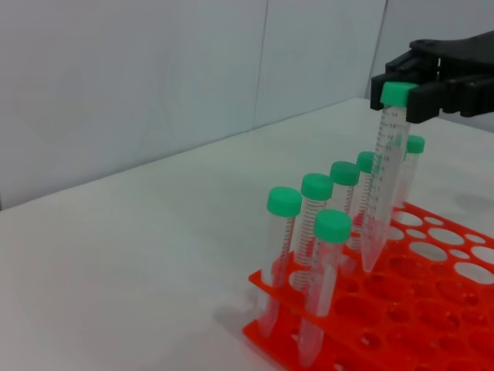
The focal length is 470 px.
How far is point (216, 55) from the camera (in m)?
0.609
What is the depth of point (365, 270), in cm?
34.7
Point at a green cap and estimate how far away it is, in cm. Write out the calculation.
Pixel: (333, 223)
Endpoints: (315, 223), (350, 229)
Size in pixels = sqrt((350 - 315)**2 + (229 - 223)**2) = 36 px
True size ~ 2.0 cm
Depth = focal length * true size / size in pixels = 470 * 2.0 / 36 = 26.1 cm
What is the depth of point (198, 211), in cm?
49.0
